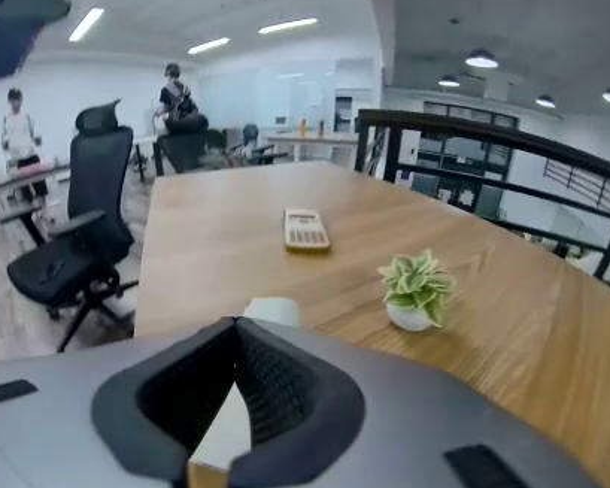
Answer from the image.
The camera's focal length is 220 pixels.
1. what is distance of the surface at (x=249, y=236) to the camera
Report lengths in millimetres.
Close to 417mm.
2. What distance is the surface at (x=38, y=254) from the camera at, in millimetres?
638mm from the camera.
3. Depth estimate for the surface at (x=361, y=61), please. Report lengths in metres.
About 4.219m from the camera.
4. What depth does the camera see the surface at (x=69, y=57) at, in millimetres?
Looks like 2070mm.
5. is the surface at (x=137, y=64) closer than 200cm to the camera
Nope
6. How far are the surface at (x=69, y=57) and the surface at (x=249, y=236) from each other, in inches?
About 249.9in.
